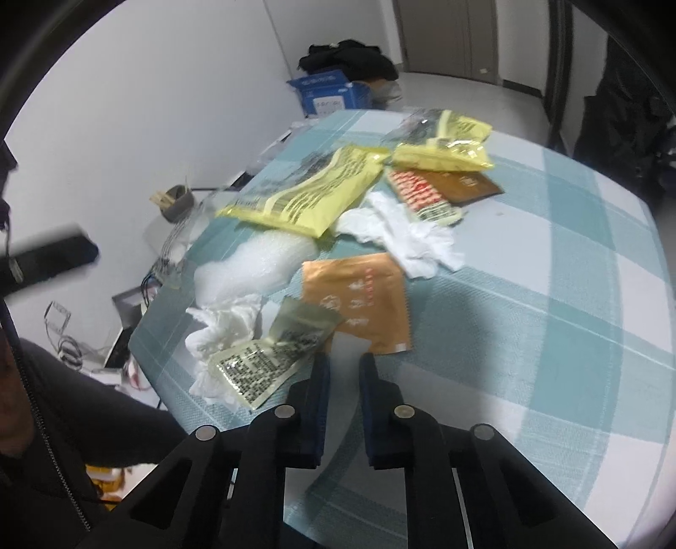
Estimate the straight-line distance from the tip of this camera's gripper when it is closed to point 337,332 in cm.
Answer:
2.1

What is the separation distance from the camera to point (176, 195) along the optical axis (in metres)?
0.634

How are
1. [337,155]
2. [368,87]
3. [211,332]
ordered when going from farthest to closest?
[368,87], [337,155], [211,332]

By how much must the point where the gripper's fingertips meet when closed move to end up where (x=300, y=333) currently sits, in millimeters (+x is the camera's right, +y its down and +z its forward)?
(-25, -15, 10)

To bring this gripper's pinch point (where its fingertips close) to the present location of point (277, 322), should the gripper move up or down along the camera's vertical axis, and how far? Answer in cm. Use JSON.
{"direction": "up", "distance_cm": 2.0}

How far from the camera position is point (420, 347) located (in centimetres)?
13.4

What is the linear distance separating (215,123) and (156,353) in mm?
962

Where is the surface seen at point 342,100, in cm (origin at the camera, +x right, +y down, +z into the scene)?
(-0.9, -90.6, 97.8)

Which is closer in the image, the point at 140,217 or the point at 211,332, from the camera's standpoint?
the point at 211,332

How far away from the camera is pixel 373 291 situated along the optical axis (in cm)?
15.2

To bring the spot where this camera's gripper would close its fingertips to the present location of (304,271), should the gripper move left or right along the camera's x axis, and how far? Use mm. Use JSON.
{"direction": "left", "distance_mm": 27}

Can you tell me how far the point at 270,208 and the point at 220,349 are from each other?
0.096m

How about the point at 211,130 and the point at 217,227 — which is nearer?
the point at 217,227

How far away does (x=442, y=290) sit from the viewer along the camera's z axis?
14.7cm

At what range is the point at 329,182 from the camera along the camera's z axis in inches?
7.48

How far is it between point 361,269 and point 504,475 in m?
0.134

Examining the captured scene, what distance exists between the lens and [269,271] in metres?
0.161

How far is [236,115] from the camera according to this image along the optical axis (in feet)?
2.618

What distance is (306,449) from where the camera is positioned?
0.066 m

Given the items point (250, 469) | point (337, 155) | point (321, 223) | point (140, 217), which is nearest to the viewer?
point (250, 469)

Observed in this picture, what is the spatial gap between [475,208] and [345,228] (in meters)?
0.100

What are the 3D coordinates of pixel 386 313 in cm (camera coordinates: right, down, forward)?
(2.4, 1.1, 14.4)

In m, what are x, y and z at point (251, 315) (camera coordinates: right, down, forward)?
(-0.058, 0.014, 0.156)

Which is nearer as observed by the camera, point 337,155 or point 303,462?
point 303,462

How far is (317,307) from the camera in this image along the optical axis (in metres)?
0.144

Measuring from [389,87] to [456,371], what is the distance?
1.657m

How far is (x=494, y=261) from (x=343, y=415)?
130 millimetres
